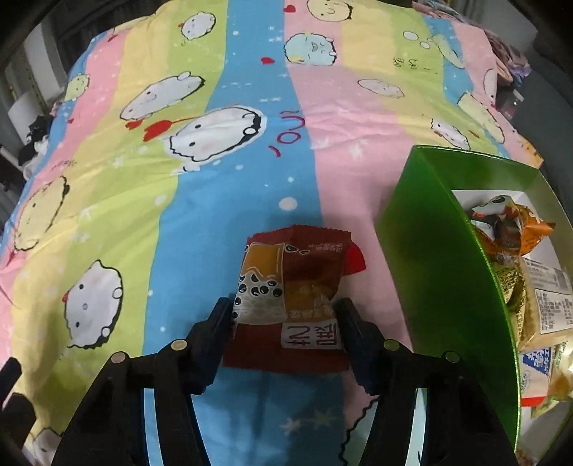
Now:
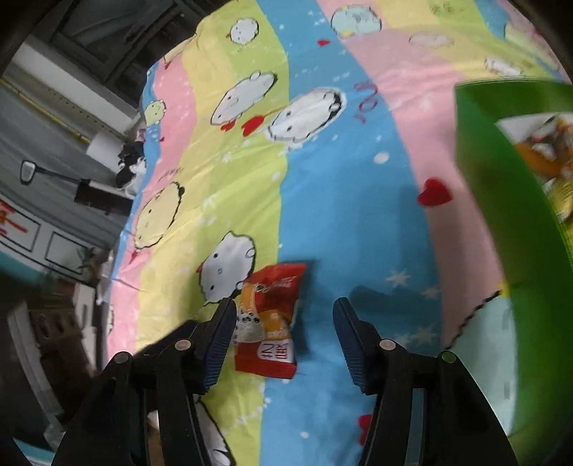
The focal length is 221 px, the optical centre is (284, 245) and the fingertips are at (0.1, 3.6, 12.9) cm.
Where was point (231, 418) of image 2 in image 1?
out of view
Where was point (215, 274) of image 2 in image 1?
[80, 309]
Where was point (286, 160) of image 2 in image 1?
[177, 182]
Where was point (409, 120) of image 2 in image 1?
[332, 165]
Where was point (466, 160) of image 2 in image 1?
[391, 222]
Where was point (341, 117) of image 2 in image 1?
[253, 144]
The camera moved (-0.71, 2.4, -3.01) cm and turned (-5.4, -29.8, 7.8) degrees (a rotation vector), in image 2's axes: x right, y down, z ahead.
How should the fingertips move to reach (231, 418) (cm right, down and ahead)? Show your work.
In image 1: out of view, so can't triangulate
Depth by eye ≈ 13.5 cm
Right of the camera ≈ -4.4 cm
Down from the camera ≈ 14.1 cm
From the fingertips = (right, down, depth) - fingertips = (-4.4, 14.1, 13.5) - (0.1, 3.6, 12.9) = (-4.5, 10.5, 0.6) cm
Would closing now pinch that exact spot? no
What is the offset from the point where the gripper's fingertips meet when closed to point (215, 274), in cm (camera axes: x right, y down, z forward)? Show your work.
In image 1: (80, 309)
Lens distortion: too large to triangulate
Depth by eye ≈ 21.0 cm
Right of the camera ≈ -6.9 cm
Down from the camera ≈ 2.9 cm
From the fingertips = (right, down, depth) - fingertips = (-6.9, 2.9, 21.0) - (0.1, 3.6, 12.9) = (-7.0, -0.7, 8.1) cm
Would closing now pinch that exact spot? no
